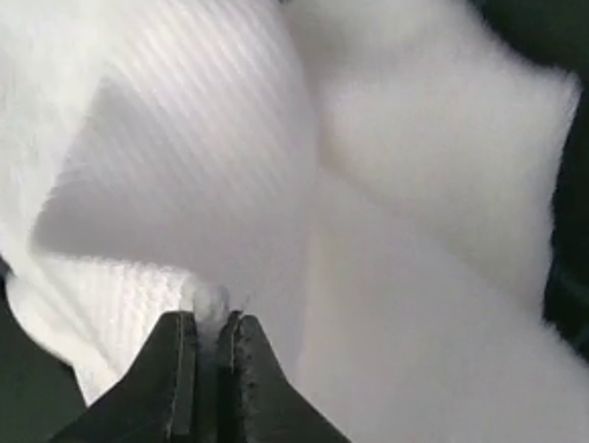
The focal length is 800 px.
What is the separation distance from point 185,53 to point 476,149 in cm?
9.7

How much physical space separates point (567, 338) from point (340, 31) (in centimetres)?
14.0

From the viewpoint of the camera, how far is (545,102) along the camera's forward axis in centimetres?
25.3

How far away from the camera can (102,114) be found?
0.20 m

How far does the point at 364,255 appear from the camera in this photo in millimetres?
236

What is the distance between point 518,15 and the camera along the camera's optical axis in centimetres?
29.7

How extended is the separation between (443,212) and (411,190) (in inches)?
0.48

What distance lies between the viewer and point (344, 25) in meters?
0.28

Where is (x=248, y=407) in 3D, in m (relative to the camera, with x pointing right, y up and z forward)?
(-0.006, -0.022, 0.094)

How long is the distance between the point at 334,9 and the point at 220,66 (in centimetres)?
9.2

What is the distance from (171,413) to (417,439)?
157 millimetres

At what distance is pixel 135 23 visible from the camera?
0.20 m

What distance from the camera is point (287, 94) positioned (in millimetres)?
211

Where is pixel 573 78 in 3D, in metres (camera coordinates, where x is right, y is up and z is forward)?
(0.098, 0.051, 0.292)

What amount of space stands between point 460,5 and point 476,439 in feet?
0.48

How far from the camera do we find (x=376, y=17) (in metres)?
0.28

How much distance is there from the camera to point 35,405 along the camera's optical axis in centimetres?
42.1

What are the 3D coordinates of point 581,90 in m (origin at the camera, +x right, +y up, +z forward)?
(0.101, 0.046, 0.291)
